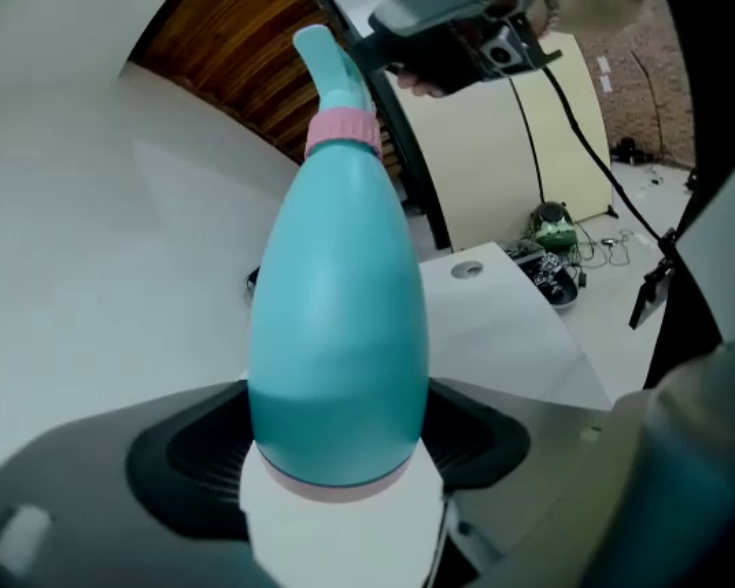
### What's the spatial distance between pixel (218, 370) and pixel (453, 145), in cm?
208.3

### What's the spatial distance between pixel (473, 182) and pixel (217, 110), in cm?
221.5

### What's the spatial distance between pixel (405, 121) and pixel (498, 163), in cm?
78.0

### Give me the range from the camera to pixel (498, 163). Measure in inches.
49.9

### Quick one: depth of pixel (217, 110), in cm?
109.3

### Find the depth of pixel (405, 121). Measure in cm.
133.4

